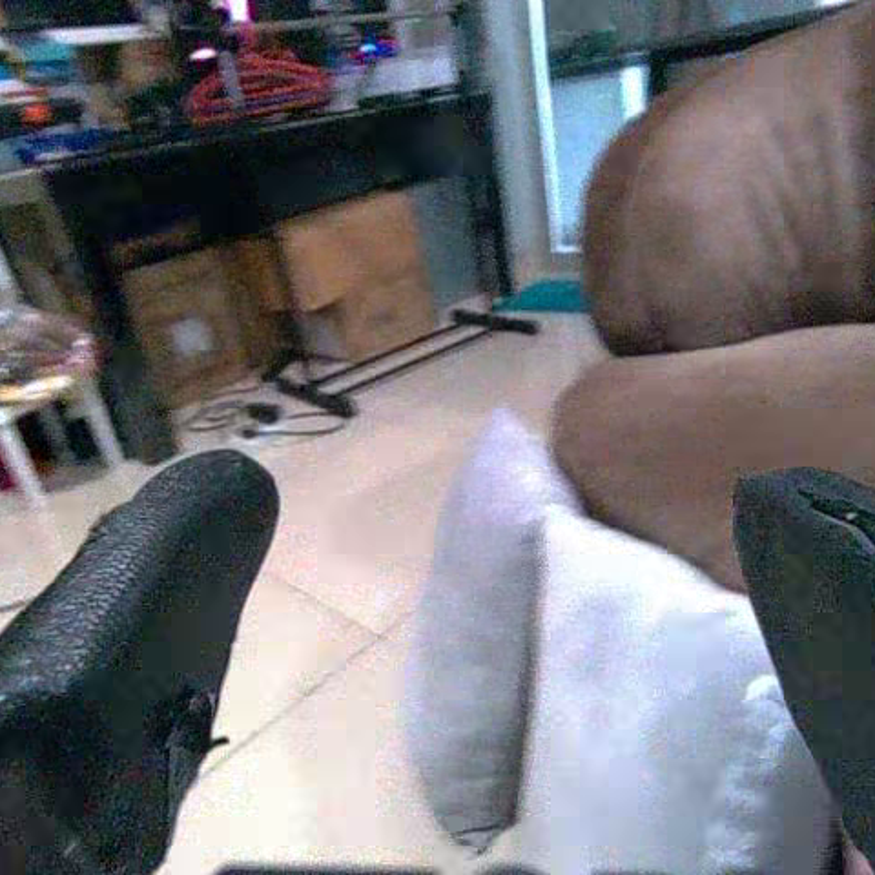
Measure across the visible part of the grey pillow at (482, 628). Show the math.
True size ≈ 39.7 cm
Opposite edges: (443, 826), (523, 427)
Size in pixels = sqrt((523 - 443)^2 + (826 - 427)^2) = 407 px
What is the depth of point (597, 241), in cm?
81.6
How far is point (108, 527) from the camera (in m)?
0.076
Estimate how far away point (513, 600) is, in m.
0.609
